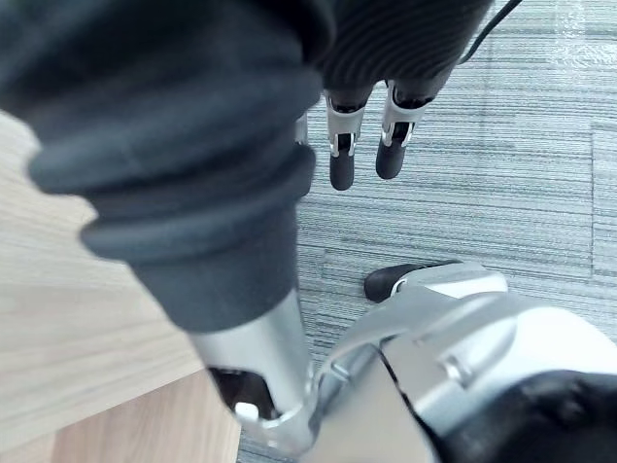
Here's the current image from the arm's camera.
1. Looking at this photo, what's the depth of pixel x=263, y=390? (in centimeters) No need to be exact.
7
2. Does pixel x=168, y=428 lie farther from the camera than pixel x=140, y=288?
Yes.
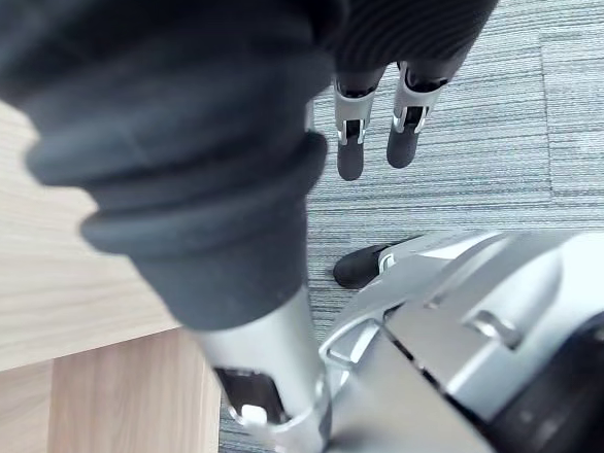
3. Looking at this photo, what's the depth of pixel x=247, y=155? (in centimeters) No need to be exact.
5
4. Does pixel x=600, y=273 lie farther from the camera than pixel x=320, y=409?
Yes.
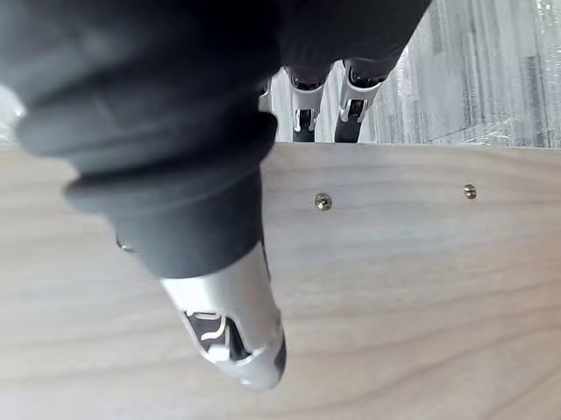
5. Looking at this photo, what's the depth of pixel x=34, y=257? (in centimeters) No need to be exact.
8
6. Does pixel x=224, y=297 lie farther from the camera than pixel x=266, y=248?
No.
